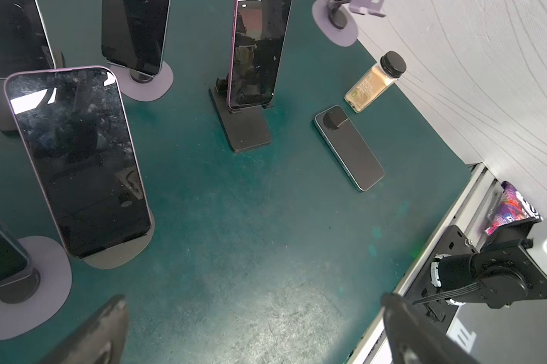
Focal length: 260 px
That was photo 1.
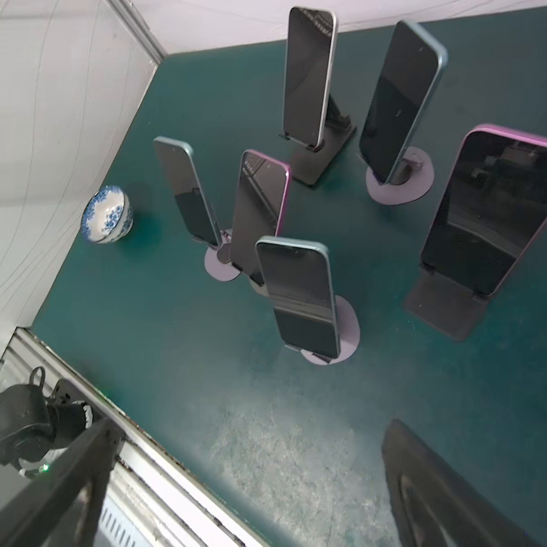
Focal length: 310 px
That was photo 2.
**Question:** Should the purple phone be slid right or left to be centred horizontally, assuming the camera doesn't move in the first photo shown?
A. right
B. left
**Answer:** A.

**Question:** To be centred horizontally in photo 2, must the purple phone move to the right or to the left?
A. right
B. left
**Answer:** B.

